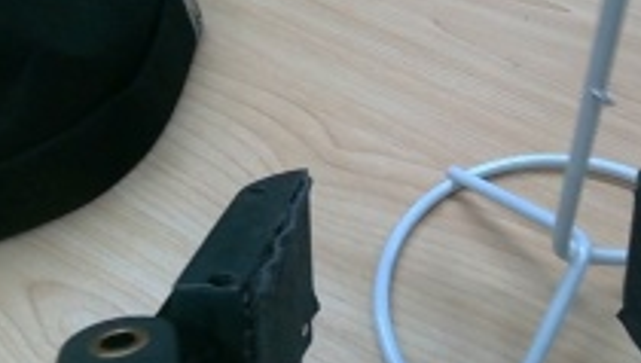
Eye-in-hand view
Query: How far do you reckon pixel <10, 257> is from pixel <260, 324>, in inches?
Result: About 8.4 inches
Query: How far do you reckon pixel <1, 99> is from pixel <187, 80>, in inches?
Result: About 3.8 inches
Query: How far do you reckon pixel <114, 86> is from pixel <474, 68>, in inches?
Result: About 6.4 inches
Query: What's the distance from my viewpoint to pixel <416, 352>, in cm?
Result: About 21.1 centimetres
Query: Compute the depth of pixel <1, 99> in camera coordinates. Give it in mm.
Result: About 248 millimetres
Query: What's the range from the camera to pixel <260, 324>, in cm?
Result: About 7.5 centimetres
